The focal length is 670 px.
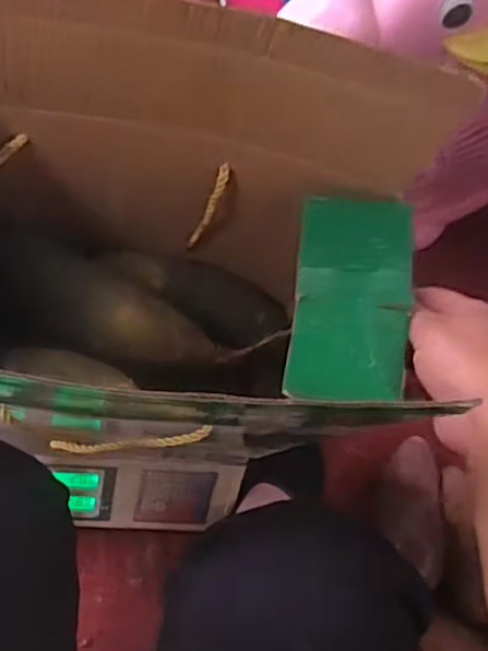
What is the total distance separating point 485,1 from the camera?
22.41 inches

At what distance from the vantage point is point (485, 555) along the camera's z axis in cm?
36.9

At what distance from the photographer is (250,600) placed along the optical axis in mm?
355

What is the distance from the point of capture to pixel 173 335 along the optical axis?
1.683 ft

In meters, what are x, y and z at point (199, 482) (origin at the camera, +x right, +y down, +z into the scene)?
(-0.047, 0.165, 0.683)

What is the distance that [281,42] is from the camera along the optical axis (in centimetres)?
37.5

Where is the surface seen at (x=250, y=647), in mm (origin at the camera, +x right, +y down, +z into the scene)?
(4, 176, 347)

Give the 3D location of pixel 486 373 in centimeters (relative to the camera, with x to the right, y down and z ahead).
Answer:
(12.7, 3.1, 39.6)

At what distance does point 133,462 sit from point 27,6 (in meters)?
0.421

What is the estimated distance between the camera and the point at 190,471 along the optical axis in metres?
0.674

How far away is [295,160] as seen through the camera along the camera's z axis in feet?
1.548

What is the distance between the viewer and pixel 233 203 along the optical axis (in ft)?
1.676

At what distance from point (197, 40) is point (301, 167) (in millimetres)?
124

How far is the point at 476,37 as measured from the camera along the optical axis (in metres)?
0.583
